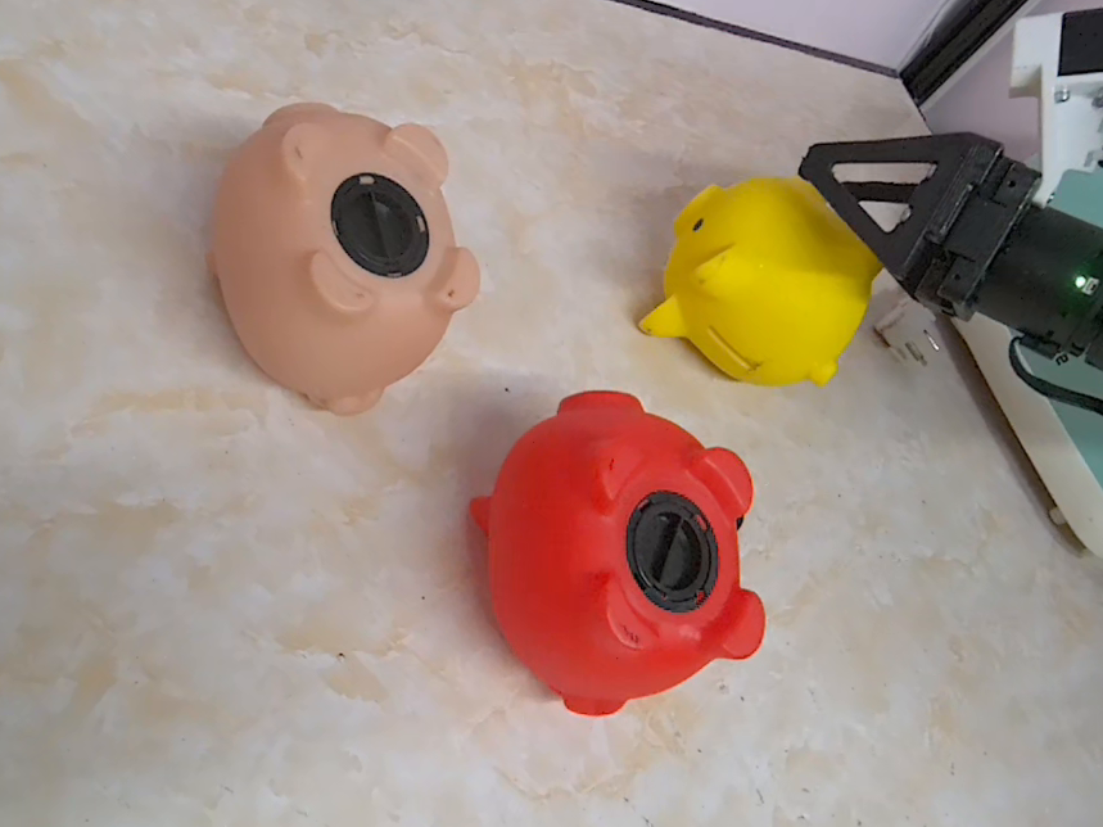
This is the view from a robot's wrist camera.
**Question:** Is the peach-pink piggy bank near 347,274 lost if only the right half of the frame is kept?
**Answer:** Yes.

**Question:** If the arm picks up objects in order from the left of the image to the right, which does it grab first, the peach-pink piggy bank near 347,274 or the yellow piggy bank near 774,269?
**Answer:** The peach-pink piggy bank.

